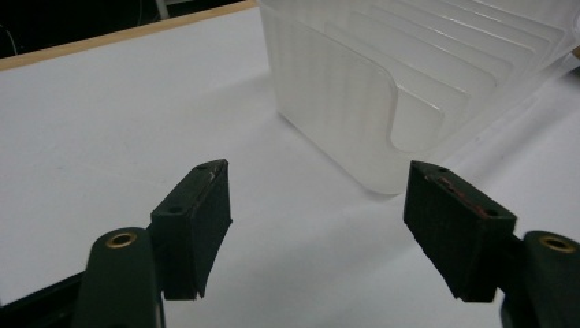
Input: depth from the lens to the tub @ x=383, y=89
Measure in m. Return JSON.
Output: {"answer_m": 0.140}
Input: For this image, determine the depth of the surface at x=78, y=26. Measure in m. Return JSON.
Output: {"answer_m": 1.316}
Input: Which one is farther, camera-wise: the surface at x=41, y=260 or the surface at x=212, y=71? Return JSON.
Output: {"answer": "surface at x=212, y=71"}
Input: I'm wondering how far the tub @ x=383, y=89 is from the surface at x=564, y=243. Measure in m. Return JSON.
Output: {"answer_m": 0.094}
